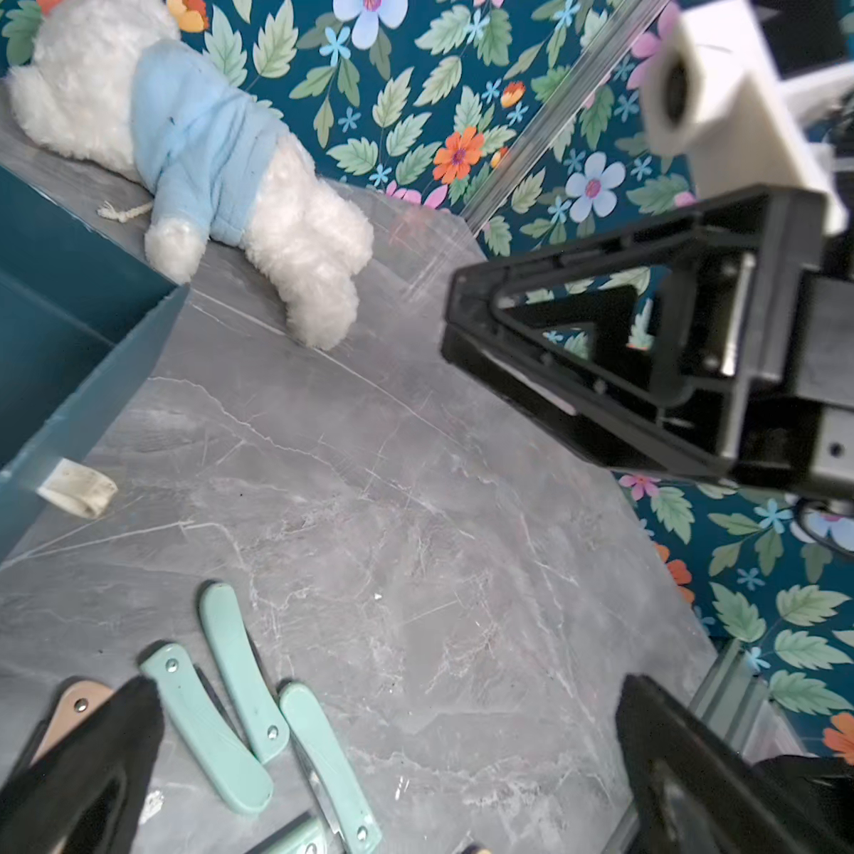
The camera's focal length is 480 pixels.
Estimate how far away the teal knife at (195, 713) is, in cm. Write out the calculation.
Actual size ≈ 9.8 cm
Edges: (155, 652), (260, 810)
Apparent size = √((260 − 155)² + (810 − 652)²) = 190 px
Distance from the camera = focal length × actual size / apparent size = 480 × 9.8 / 190 = 24.8 cm
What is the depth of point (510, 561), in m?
0.474
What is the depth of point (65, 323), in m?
0.246
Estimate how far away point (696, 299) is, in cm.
12.2
